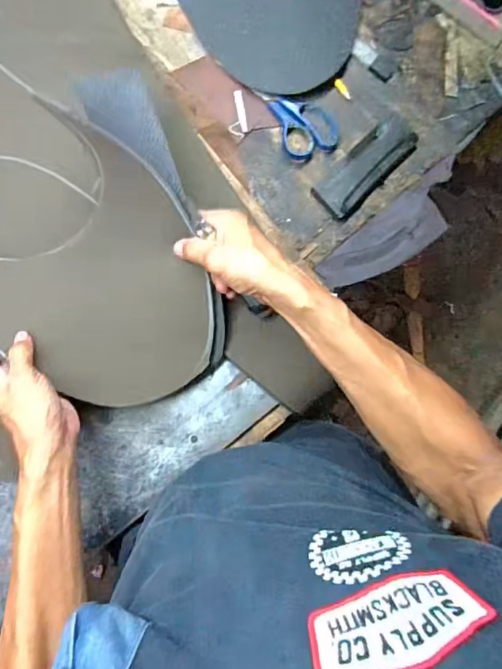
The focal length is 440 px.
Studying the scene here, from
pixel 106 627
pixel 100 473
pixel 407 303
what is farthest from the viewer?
pixel 407 303

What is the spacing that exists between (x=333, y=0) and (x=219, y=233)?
1.237 ft

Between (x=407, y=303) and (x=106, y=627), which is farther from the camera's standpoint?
(x=407, y=303)

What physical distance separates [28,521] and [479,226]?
5.329 ft

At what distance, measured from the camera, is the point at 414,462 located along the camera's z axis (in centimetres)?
39.5

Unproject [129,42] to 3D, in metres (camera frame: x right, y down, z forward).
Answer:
(-0.133, -0.320, 0.454)

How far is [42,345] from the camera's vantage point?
50.7 cm

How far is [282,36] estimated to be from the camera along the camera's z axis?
534 mm

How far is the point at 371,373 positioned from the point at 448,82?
45.2 cm

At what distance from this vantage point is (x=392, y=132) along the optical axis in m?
0.549

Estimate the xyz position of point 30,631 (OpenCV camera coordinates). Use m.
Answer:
(-0.169, 0.225, 0.353)

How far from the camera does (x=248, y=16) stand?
53.2cm

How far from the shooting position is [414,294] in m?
1.457

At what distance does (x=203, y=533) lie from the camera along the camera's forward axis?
0.354 metres

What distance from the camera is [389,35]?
573 mm

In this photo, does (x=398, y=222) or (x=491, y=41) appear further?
(x=398, y=222)

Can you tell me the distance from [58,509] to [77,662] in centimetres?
13.5

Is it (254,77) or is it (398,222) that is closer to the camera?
(254,77)

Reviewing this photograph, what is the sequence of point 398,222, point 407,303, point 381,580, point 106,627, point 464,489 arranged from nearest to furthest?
point 381,580 < point 106,627 < point 464,489 < point 398,222 < point 407,303

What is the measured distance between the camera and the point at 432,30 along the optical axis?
0.583m

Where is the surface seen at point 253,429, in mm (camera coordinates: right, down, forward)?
(2, 103, 506)

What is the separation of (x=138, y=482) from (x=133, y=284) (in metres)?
0.226

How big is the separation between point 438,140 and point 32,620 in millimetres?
656
